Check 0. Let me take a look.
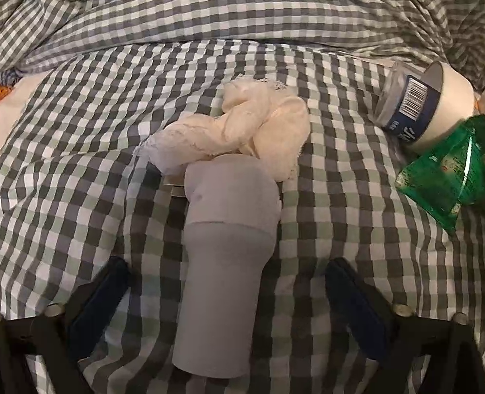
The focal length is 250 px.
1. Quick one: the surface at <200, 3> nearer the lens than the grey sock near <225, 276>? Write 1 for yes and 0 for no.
0
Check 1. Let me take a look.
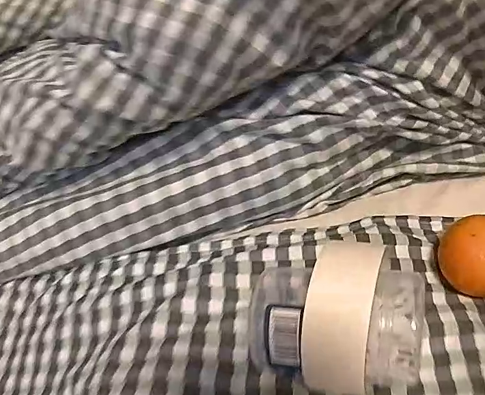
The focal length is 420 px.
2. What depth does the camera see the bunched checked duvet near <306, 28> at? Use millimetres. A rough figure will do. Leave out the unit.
266
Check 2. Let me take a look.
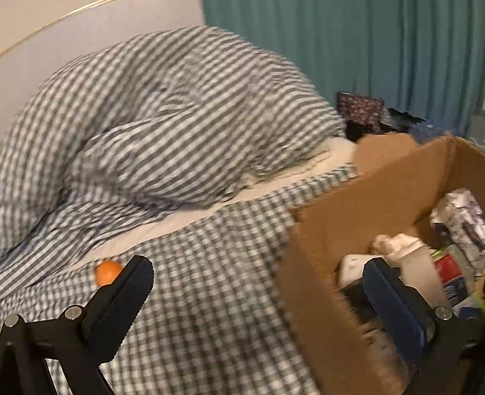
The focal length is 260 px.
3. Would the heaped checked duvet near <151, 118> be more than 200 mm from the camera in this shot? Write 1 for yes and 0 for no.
1
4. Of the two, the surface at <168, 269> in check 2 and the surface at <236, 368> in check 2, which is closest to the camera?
surface at <236, 368> in check 2
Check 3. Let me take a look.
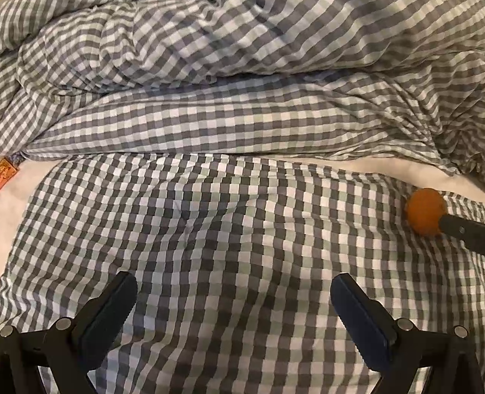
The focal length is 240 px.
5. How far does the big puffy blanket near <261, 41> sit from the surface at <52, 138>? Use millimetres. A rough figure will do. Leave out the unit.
304
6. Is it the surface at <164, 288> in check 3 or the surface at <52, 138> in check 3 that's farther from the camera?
surface at <52, 138> in check 3
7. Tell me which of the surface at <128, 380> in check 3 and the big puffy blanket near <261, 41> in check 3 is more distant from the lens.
big puffy blanket near <261, 41> in check 3
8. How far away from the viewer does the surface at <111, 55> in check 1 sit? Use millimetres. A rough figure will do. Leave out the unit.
272
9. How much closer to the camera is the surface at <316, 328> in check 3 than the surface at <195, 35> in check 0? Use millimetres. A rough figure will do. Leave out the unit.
72
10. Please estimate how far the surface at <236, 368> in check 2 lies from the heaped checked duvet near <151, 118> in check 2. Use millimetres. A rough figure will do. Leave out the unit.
399
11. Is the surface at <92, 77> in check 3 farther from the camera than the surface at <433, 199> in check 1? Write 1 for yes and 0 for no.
0
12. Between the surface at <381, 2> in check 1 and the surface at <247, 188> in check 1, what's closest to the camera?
surface at <381, 2> in check 1
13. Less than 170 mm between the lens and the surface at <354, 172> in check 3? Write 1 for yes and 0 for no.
0
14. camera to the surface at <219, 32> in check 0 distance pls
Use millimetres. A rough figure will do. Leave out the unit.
229
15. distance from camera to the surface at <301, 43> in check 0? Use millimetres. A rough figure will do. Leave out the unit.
244
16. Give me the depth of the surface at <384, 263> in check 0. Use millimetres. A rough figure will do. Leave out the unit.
119
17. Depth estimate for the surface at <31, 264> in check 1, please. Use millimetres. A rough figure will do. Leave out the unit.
356
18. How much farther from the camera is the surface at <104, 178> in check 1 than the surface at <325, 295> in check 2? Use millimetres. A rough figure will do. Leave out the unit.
159
